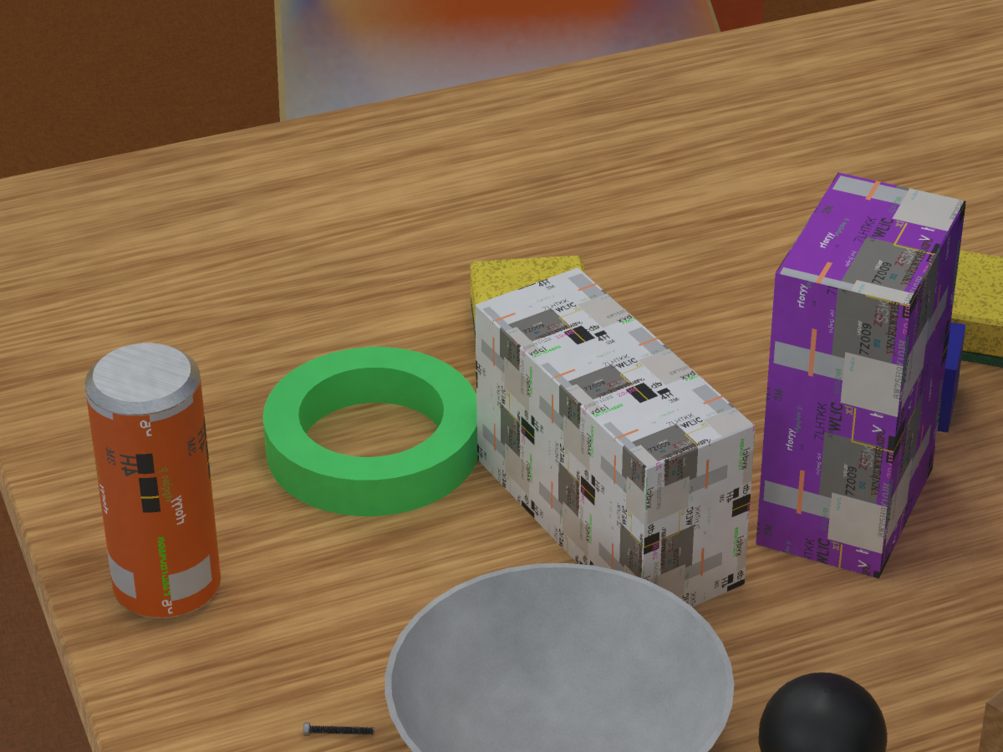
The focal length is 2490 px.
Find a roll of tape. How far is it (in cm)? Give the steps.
Location: (378, 475)
Edges: (264, 431), (476, 431)
Apparent size = 476 - 264 = 212 px
Real size ≈ 11.0 cm
Depth = focal length * real size / apparent size = 2490 * 11.0 / 212 = 129.2 cm
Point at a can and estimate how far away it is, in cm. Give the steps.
Location: (154, 480)
Edges: (138, 343), (166, 618)
Apparent size = sqrt((166 - 138)^2 + (618 - 343)^2) = 276 px
Real size ≈ 13.9 cm
Depth = focal length * real size / apparent size = 2490 * 13.9 / 276 = 125.4 cm
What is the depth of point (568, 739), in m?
1.14
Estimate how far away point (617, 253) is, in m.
1.46
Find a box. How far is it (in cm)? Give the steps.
Location: (612, 438)
Edges: (475, 324), (745, 564)
Apparent size = sqrt((745 - 475)^2 + (564 - 324)^2) = 361 px
Real size ≈ 18.0 cm
Depth = focal length * real size / apparent size = 2490 * 18.0 / 361 = 124.2 cm
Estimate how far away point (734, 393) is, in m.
1.35
